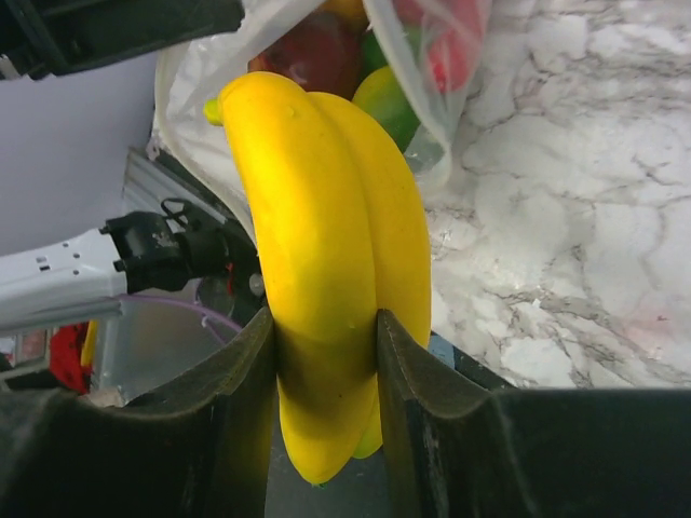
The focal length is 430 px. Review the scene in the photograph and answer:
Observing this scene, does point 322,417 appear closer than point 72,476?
No

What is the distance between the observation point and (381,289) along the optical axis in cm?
14.6

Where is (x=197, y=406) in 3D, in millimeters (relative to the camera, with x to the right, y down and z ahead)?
(-24, 23, 67)

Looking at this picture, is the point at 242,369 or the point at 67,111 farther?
the point at 67,111

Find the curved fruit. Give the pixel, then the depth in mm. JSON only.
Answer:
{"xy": [324, 217], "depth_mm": 121}

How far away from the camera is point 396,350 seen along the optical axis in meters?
0.10

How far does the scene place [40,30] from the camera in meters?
0.17

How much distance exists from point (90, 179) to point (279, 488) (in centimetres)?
56.4

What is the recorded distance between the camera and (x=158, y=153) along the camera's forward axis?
2.232 feet

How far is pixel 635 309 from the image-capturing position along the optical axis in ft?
0.97

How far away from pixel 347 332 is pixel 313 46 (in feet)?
0.71

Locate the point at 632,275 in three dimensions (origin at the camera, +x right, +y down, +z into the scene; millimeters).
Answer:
(201, 10, 297)

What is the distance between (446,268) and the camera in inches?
15.14

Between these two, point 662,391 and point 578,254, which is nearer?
point 662,391

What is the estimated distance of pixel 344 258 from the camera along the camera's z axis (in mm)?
124

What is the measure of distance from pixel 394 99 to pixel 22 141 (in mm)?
595

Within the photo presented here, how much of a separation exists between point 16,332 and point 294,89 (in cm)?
44.9

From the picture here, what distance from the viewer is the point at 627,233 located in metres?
0.29
